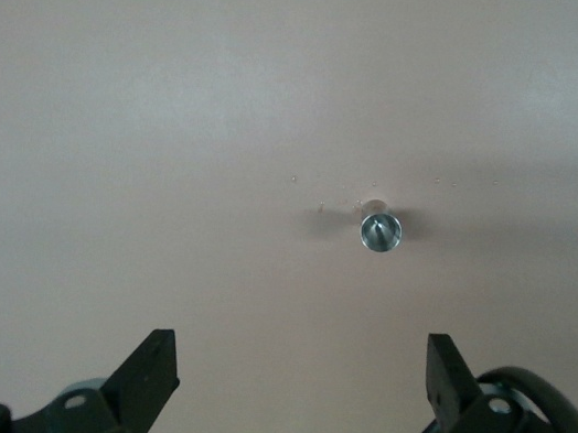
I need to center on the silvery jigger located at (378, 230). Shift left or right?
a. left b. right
b
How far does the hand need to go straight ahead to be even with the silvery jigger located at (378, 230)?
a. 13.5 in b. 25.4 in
a
